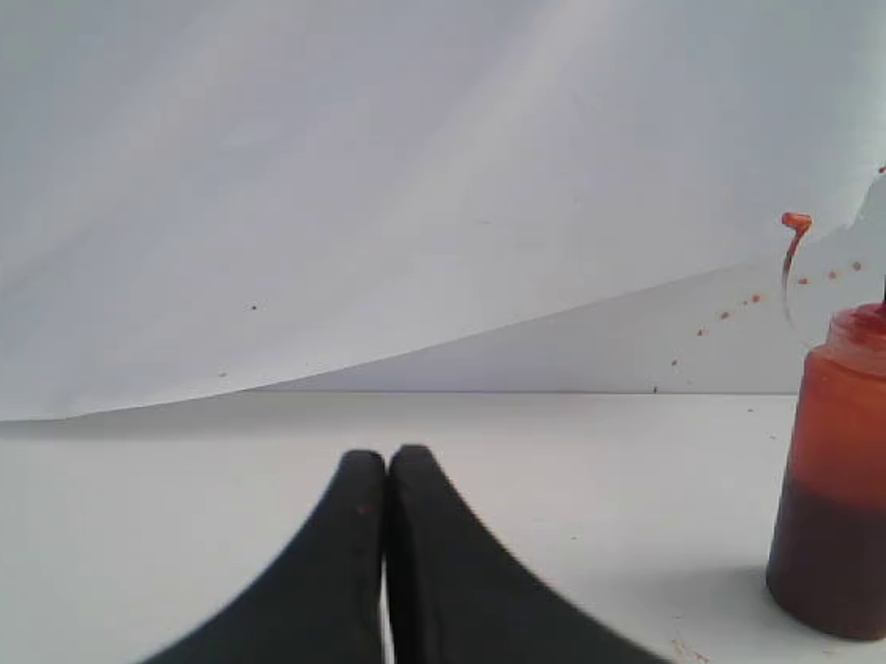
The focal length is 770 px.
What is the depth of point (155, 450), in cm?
62.0
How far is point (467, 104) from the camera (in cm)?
57.0
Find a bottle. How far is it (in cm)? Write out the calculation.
Position in the image: (828, 551)
Endpoints: (826, 339), (826, 631)
Size in the image = 631 - 339 = 292 px
Actual size ≈ 15.8 cm
Distance = focal length * actual size / size in the image = 770 * 15.8 / 292 = 41.7 cm
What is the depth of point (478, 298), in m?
0.619
